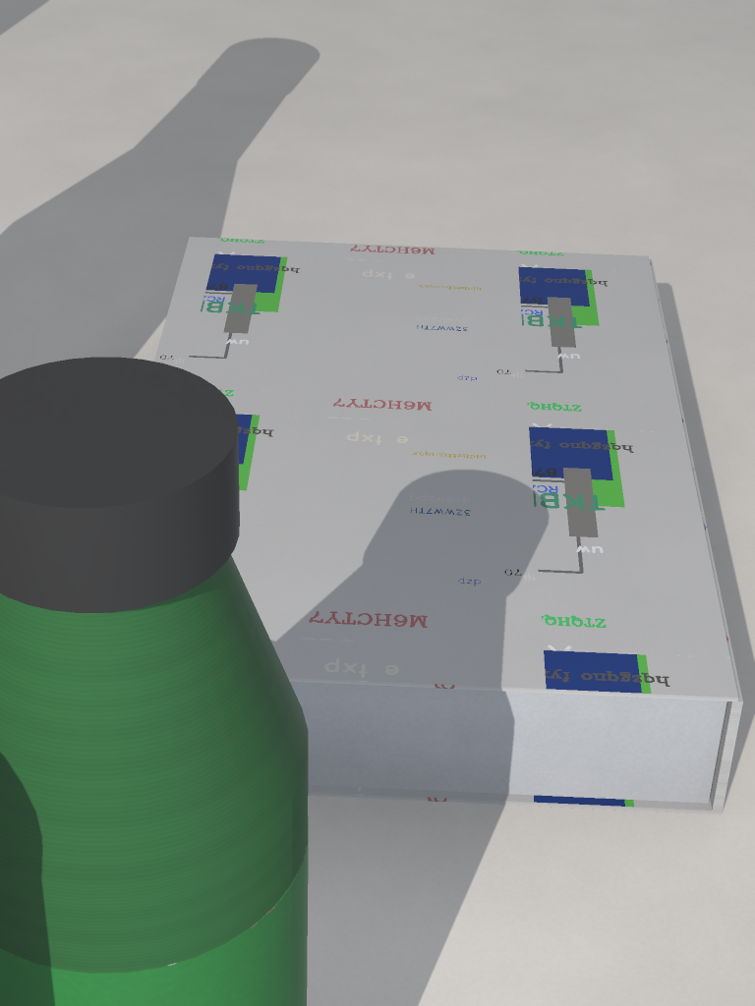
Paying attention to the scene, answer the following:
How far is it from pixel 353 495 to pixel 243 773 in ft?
0.616

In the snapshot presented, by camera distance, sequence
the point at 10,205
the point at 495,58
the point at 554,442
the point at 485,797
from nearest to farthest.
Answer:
the point at 485,797 → the point at 554,442 → the point at 10,205 → the point at 495,58

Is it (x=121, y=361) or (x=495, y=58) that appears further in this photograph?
(x=495, y=58)

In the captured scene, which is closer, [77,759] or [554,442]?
[77,759]

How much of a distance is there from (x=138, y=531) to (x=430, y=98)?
50.2cm

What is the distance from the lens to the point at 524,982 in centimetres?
31.0

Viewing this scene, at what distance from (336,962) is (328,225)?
0.987ft

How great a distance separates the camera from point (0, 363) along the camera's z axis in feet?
1.584

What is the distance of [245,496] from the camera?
1.244 feet

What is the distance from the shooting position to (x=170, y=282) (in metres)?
0.525

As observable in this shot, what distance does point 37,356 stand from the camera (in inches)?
19.16

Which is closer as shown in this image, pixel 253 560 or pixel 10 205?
pixel 253 560

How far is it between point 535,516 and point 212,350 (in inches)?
3.96

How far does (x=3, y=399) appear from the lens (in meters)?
0.189

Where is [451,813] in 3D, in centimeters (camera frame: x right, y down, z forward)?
(1.4, 6.1, 34.4)

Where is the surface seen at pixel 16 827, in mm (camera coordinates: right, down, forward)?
(-39, 35, 191)

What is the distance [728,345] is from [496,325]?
9.0 centimetres

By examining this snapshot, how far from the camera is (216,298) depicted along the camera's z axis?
1.489 ft

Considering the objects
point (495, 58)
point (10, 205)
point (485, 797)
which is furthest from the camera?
point (495, 58)

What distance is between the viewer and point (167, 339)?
0.435 meters

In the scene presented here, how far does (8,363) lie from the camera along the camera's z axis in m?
0.483

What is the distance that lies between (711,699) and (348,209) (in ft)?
0.932

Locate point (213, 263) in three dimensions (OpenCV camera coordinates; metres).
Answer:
(-0.044, -0.064, 0.470)
